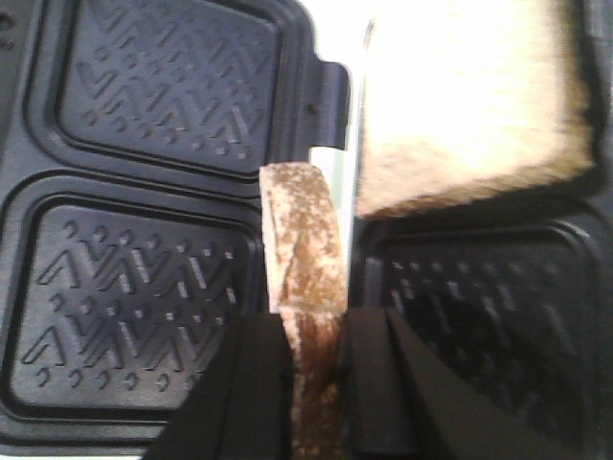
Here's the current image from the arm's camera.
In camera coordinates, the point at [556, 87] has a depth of 0.150 m.
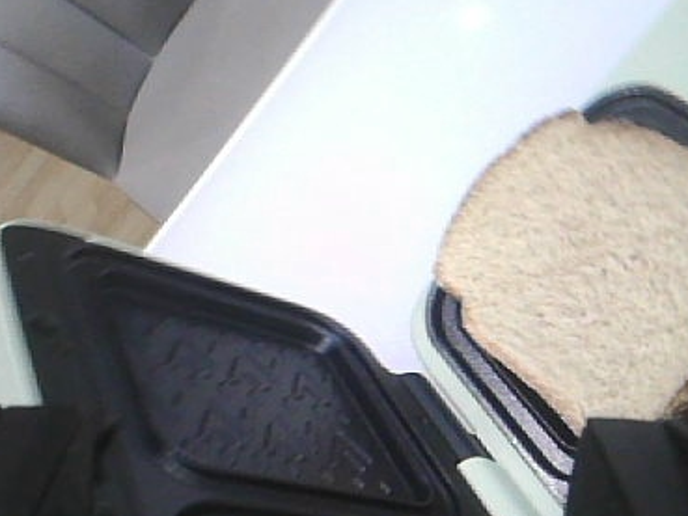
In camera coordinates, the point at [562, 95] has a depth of 0.478 m.
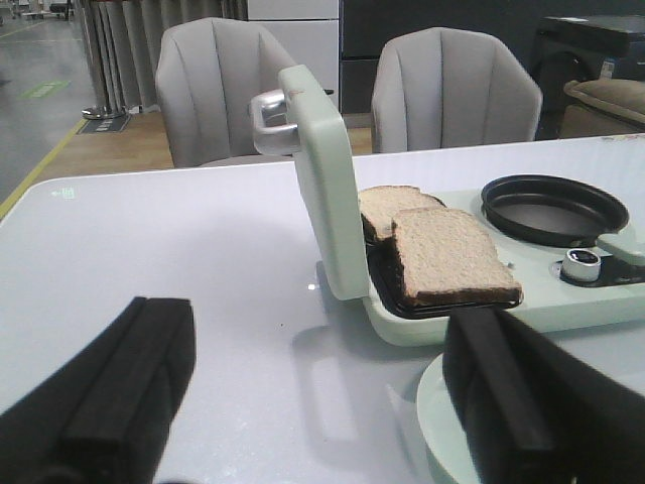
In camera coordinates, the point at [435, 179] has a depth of 0.867 m.
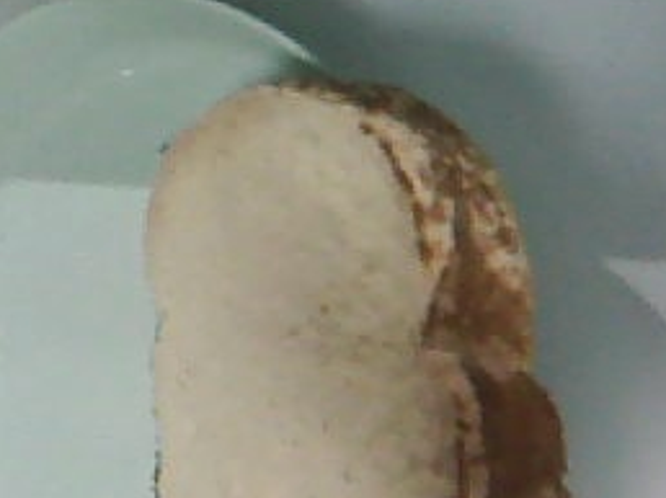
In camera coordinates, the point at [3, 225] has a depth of 0.294 m.
